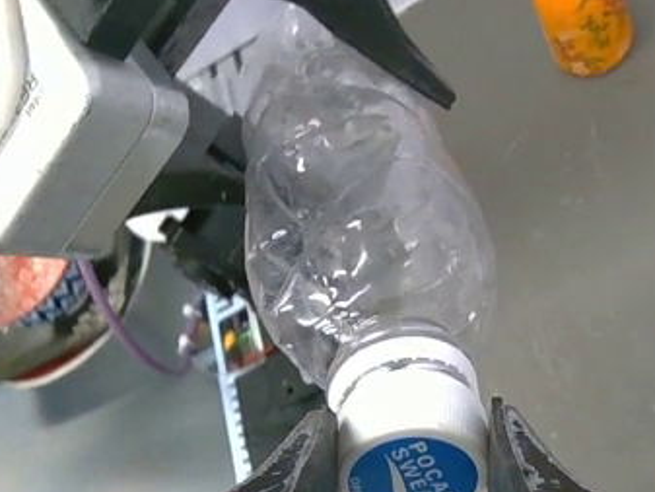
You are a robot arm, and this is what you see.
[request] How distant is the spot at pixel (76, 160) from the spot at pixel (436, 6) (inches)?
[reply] They're about 24.6 inches apart.
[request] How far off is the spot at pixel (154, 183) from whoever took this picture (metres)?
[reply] Close to 0.220 metres.
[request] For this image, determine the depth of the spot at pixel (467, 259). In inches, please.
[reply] It's about 6.7 inches away.
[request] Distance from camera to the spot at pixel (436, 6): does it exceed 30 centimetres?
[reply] Yes
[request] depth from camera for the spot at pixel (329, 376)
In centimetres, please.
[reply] Estimated at 15.7 centimetres.
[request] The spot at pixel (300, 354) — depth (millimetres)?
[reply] About 176 millimetres from the camera.
